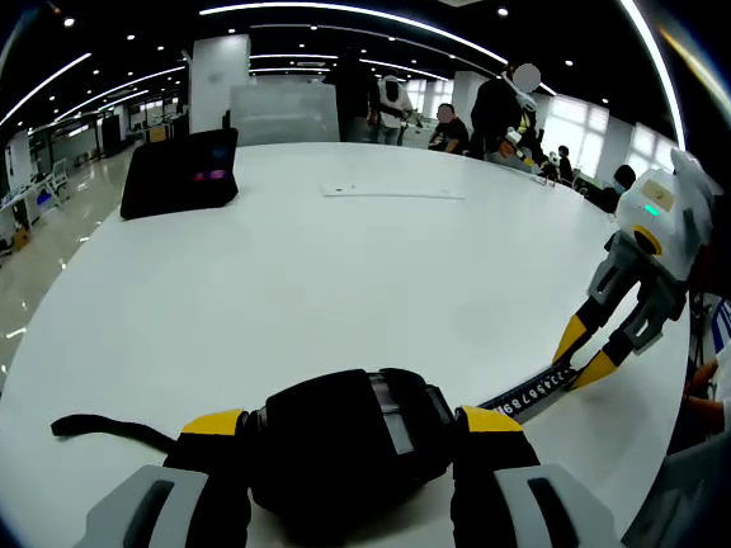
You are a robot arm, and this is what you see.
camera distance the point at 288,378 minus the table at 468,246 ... -0.194 metres
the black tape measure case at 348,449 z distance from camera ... 0.064 metres
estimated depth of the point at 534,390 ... 0.162 metres
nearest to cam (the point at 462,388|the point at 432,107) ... the point at 462,388
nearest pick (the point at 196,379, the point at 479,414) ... the point at 479,414
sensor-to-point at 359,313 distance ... 0.229 metres
